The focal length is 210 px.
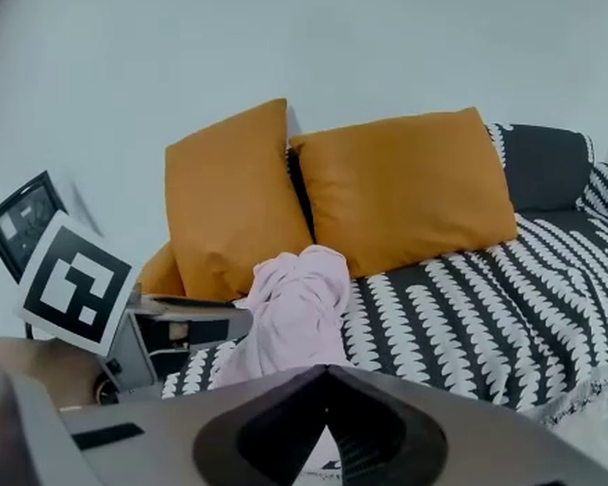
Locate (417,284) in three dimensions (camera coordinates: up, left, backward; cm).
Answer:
(-8.0, -22.1, -36.6)

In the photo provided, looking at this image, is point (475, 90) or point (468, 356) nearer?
point (468, 356)

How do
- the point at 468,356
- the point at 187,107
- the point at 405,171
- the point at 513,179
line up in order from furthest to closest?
the point at 187,107
the point at 513,179
the point at 405,171
the point at 468,356

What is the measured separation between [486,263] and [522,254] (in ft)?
0.329

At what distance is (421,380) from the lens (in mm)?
222

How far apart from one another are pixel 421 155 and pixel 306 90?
36.3 cm

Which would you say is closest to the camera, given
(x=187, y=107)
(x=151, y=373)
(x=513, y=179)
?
(x=151, y=373)

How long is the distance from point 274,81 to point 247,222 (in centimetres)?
41.3

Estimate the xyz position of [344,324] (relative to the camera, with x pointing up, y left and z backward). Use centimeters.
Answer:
(-14.3, -6.9, -34.4)

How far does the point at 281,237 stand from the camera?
0.434 m

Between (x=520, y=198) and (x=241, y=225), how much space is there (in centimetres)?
80.3

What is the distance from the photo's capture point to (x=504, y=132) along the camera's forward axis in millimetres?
418

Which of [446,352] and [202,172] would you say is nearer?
[446,352]

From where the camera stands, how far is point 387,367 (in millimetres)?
255

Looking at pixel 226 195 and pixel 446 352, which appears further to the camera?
pixel 226 195

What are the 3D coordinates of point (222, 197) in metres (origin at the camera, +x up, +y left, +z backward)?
(0.102, 0.182, -0.458)

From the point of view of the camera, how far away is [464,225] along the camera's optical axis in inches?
14.37

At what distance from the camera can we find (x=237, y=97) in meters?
0.546

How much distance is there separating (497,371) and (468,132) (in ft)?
1.613

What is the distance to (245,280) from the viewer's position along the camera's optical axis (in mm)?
442

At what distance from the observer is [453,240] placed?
1.225 ft

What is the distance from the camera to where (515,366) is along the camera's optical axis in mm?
172

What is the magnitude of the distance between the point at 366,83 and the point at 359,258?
0.478m
